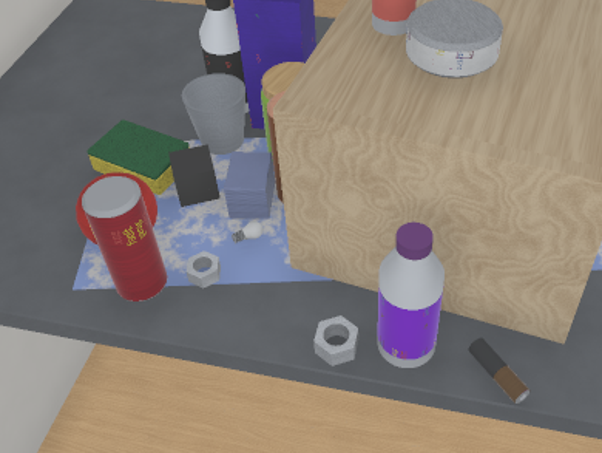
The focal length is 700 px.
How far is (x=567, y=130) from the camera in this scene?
55.7cm

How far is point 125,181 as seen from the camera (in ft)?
2.18

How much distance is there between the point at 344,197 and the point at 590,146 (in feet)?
0.71

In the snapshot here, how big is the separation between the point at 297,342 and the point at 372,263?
0.349ft

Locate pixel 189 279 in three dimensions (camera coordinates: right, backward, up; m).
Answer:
(-0.116, -0.747, -0.055)

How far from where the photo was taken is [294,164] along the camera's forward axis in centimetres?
63.8

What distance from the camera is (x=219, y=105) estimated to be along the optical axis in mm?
897

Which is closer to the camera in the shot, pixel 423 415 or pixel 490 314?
pixel 490 314

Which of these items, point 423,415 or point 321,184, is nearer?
point 321,184

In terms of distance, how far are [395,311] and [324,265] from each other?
0.458 ft

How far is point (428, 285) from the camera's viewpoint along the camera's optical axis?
58.3 cm

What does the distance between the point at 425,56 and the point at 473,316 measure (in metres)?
0.26

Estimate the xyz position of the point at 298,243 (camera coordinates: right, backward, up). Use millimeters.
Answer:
(-2, -720, -17)

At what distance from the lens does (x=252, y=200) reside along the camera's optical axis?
30.86 inches

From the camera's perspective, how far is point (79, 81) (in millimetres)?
1011

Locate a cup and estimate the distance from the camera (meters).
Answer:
(216, 122), 0.836 meters

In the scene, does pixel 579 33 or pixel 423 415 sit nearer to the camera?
pixel 579 33

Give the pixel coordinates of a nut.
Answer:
[331, 331]

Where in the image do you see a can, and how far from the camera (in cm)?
[125,237], 66.4 cm

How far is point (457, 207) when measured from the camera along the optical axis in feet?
1.95
